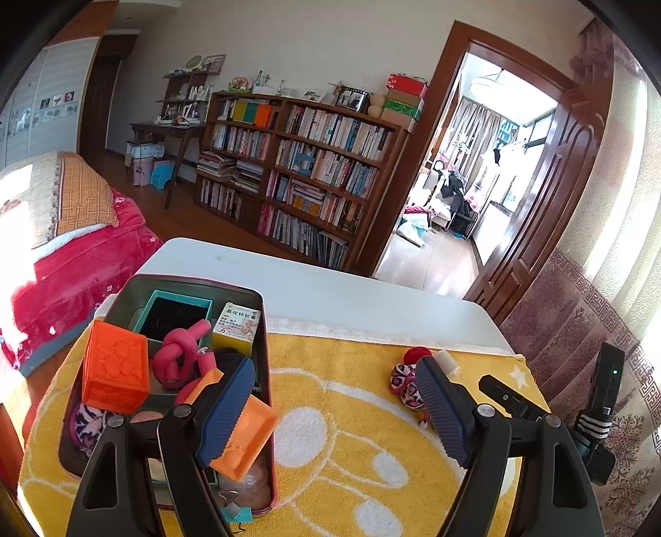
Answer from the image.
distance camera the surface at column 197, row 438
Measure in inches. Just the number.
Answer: 2.4
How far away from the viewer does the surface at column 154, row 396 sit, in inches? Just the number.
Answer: 6.7
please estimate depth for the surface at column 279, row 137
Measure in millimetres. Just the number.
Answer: 1542
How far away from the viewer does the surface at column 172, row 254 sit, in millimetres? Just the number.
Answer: 407
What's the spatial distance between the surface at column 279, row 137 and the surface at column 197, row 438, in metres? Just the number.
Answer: 1.899
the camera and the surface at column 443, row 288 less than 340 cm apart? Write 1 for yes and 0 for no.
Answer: 1
